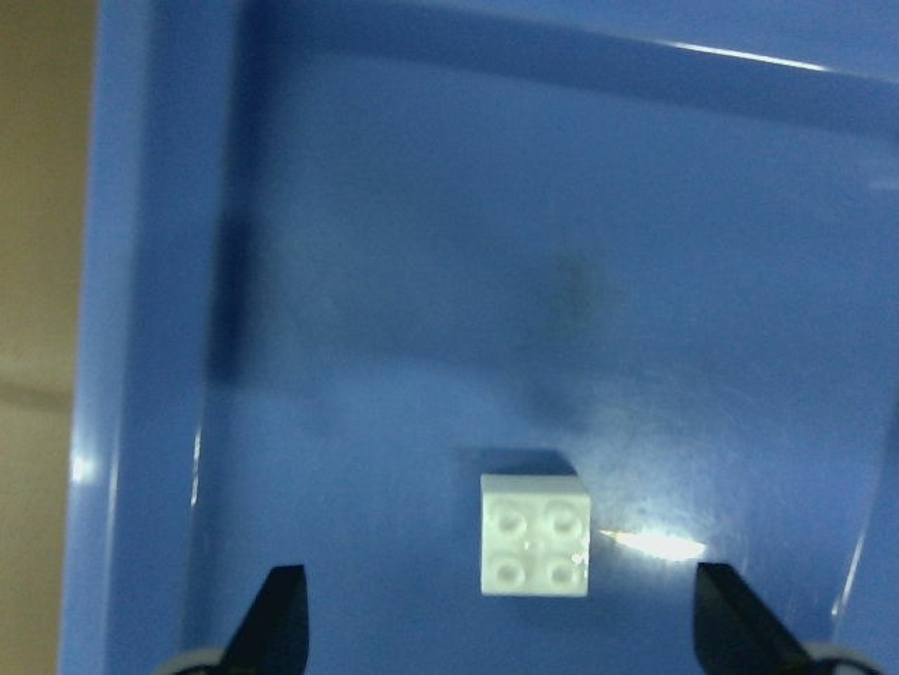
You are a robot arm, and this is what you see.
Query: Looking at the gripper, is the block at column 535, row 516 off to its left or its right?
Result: Should be right.
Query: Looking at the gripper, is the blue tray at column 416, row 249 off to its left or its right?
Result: Should be left.
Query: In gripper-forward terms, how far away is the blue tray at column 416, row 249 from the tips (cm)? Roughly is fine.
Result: 8cm along the approach axis.
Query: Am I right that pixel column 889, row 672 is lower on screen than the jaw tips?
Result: Yes.
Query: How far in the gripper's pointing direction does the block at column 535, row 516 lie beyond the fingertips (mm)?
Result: About 54mm along the axis.
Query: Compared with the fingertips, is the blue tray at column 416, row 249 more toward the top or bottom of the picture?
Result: The blue tray at column 416, row 249 is nearer the top of the picture than the fingertips.
